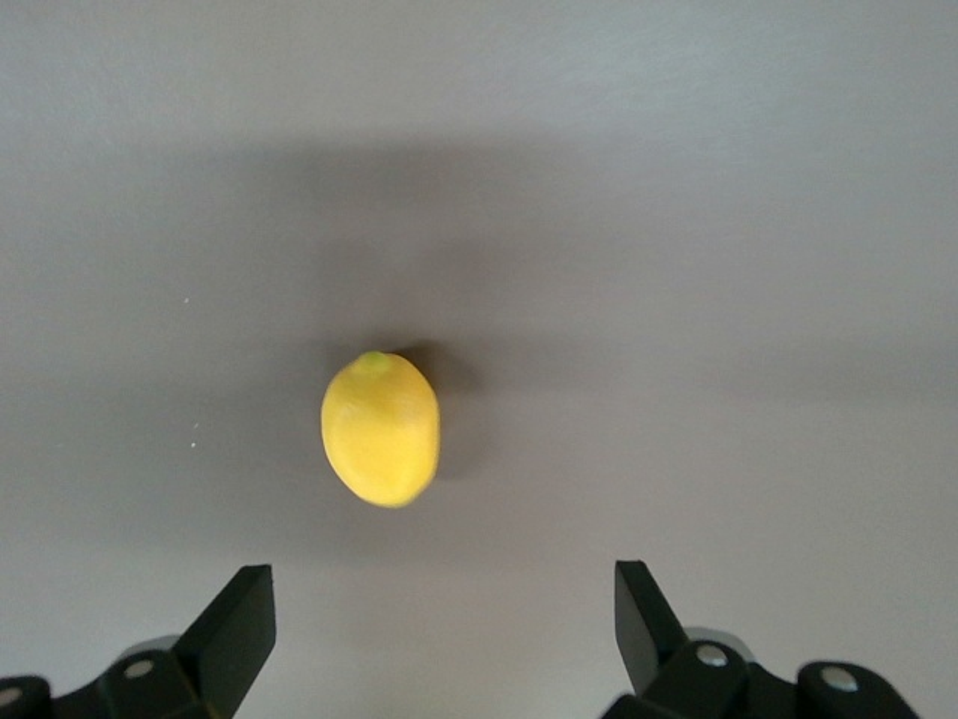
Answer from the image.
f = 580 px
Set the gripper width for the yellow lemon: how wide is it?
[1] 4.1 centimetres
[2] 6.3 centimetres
2
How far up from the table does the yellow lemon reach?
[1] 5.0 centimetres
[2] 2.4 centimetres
1
